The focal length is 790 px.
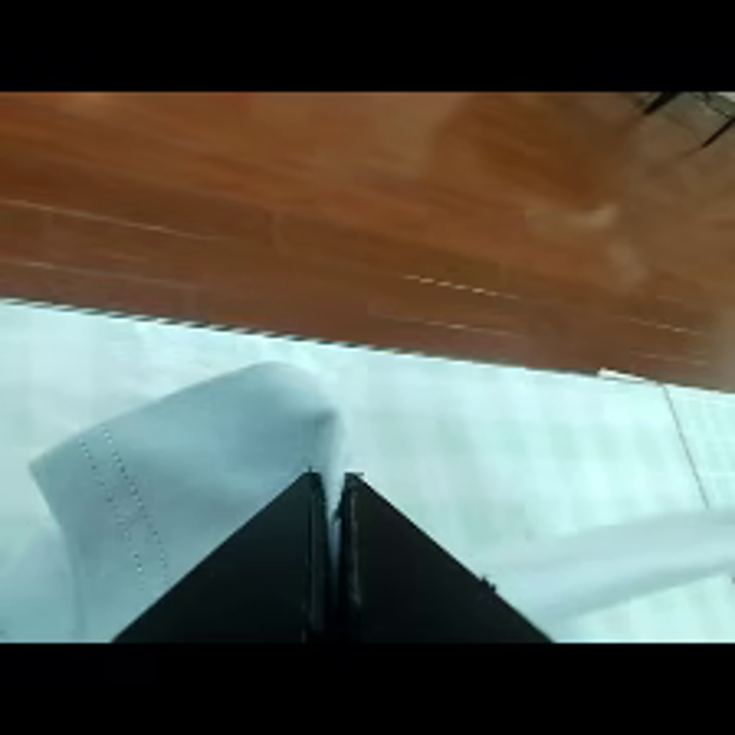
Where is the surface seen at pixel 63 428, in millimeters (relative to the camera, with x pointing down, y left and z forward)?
(29, 169, 478)

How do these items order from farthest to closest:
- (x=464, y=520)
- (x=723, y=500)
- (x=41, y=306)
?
(x=723, y=500) > (x=464, y=520) > (x=41, y=306)

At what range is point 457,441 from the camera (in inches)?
26.69

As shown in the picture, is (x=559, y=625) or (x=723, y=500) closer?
(x=559, y=625)

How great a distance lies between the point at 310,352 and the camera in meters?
0.620

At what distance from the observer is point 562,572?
0.687 meters

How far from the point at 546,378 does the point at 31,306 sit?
19.51 inches

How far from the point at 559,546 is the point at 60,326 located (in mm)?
458

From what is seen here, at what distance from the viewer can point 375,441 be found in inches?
24.53

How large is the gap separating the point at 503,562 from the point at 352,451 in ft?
0.541

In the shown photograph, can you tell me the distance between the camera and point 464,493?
0.657 metres

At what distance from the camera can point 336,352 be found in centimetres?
63.7

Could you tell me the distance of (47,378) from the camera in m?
0.484

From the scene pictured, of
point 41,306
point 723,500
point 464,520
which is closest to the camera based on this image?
point 41,306

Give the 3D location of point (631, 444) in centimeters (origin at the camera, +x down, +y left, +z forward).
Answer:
(6.8, -30.4, 83.0)

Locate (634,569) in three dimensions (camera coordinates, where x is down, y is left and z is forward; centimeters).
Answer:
(18.0, -27.8, 75.0)

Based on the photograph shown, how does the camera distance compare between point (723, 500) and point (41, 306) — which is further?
point (723, 500)

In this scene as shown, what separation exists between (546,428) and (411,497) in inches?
7.81

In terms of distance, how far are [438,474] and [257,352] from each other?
183mm

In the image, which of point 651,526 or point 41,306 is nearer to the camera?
point 41,306

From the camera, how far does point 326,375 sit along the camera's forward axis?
62.1 centimetres

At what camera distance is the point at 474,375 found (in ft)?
2.377
